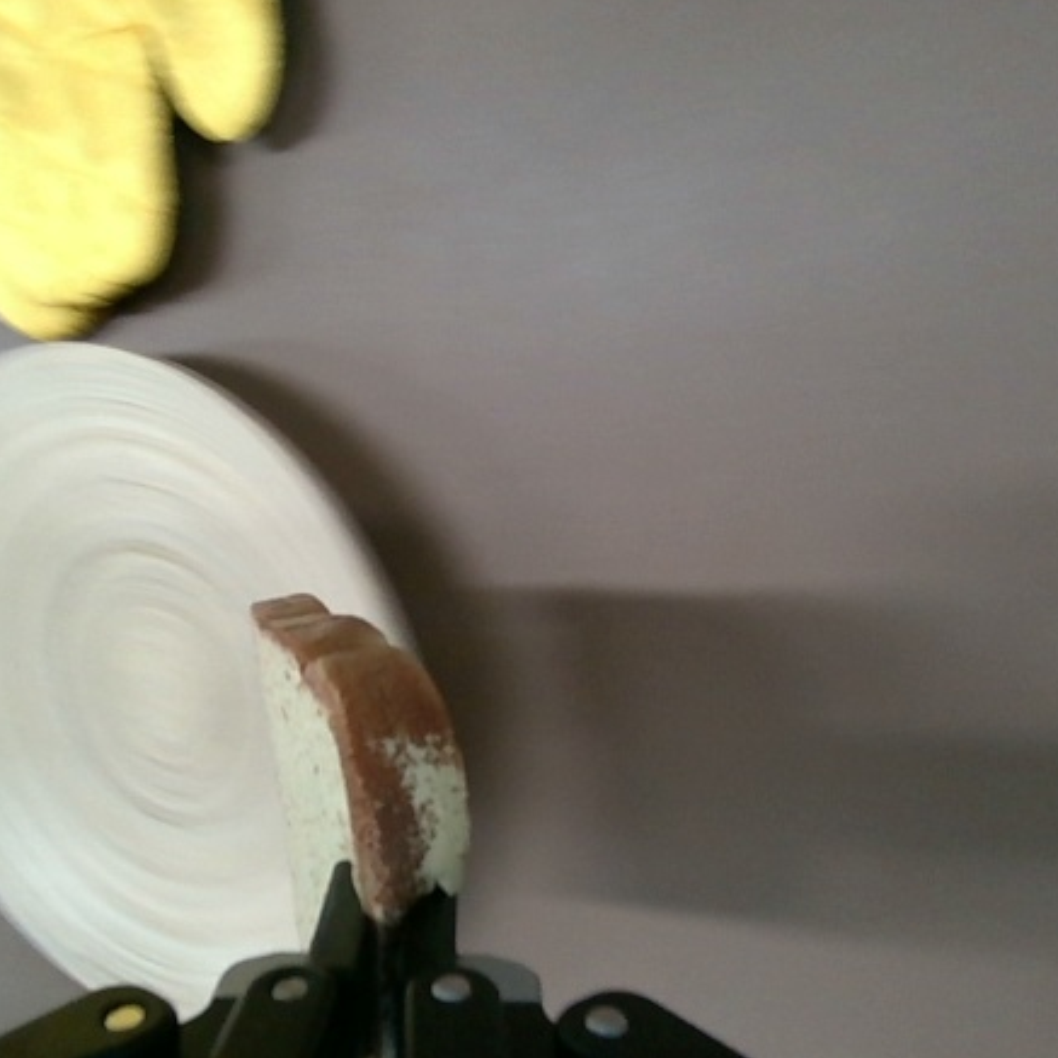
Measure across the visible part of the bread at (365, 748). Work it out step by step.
Actual span ≈ 5.2 cm
Edge pixels: (346, 619), (392, 923)
Span in pixels = √((392 - 346)² + (923 - 619)²) = 307 px
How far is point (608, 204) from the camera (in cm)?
29.2
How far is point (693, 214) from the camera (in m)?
0.281
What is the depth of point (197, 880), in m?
0.420
